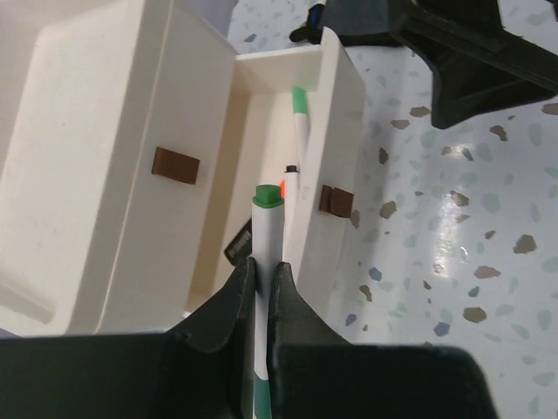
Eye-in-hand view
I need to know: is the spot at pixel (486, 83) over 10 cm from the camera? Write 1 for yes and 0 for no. 1
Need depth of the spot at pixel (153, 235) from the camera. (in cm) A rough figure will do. roughly 25 cm
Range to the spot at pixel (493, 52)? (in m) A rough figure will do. roughly 0.15 m
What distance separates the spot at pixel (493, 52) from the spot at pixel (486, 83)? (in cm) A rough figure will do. roughly 4 cm
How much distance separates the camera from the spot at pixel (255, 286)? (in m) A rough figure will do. roughly 0.11 m
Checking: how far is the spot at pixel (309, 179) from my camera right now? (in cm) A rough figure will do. roughly 26 cm
